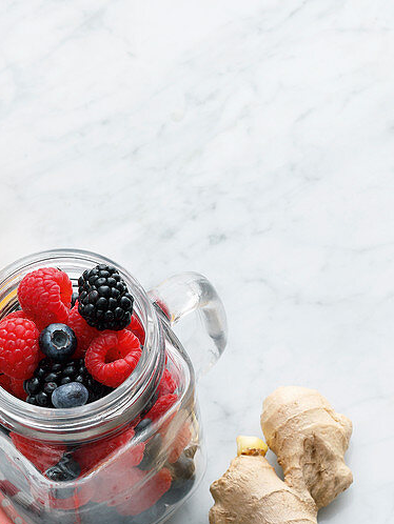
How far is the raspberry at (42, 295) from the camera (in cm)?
66.5
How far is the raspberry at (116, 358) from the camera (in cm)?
66.1
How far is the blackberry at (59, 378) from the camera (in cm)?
66.0
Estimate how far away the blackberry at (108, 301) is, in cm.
65.7
